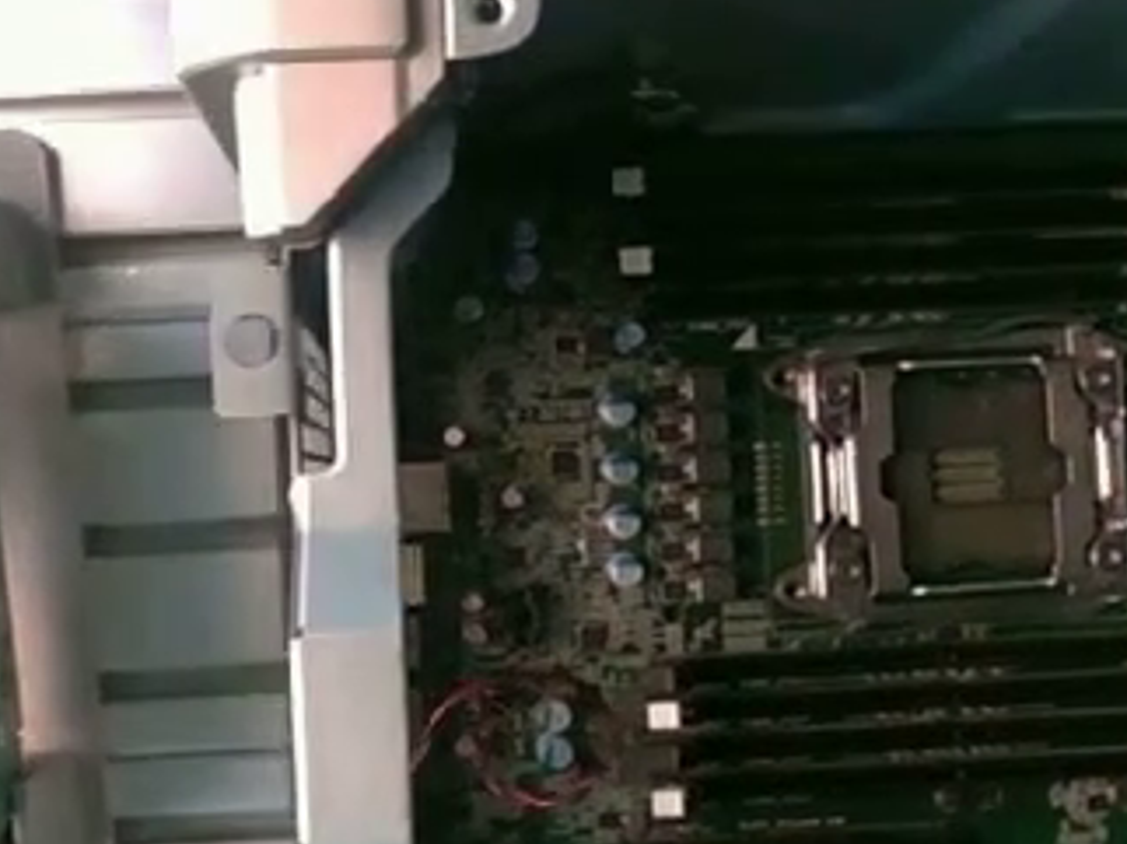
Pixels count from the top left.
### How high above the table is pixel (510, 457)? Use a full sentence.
Relative to the table, the height of pixel (510, 457) is 19 mm.

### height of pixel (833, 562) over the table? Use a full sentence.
Relative to the table, the height of pixel (833, 562) is 24 mm.

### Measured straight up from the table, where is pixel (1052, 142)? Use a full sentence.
Pixel (1052, 142) is 22 mm above the table.

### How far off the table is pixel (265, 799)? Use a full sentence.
Measured up from the table, pixel (265, 799) is at 0 mm.

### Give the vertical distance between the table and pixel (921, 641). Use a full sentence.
Measured up from the table, pixel (921, 641) is at 19 mm.

